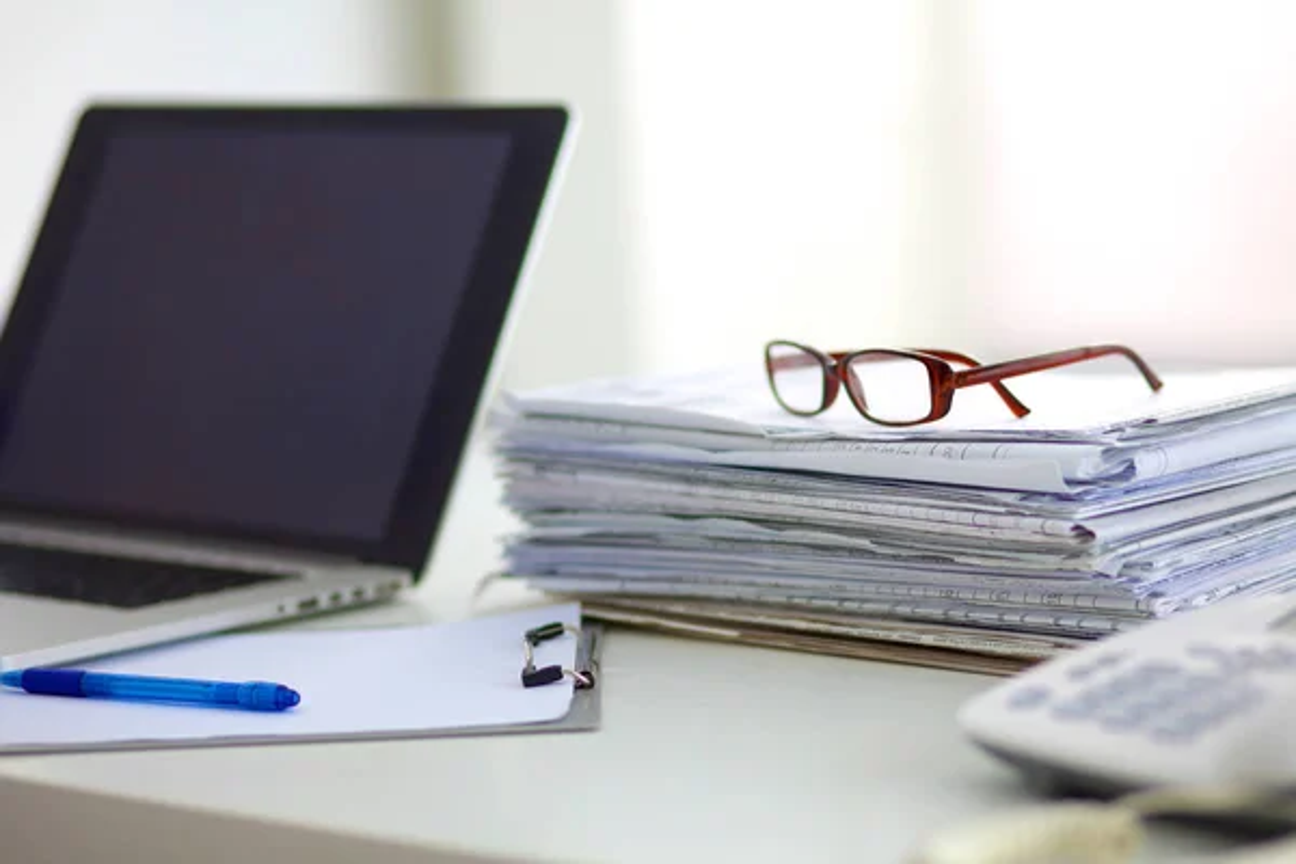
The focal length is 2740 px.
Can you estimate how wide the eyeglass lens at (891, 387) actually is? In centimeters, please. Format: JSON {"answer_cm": 4.8}
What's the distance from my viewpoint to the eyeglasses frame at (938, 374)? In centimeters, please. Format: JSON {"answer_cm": 124.3}
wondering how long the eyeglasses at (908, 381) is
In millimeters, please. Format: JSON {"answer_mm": 193}
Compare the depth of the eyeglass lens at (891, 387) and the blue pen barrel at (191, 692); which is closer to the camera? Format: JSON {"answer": "blue pen barrel"}
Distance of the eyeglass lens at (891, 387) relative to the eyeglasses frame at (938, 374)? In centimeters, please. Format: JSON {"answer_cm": 16.5}
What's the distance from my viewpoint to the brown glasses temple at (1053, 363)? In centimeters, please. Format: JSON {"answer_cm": 127.7}
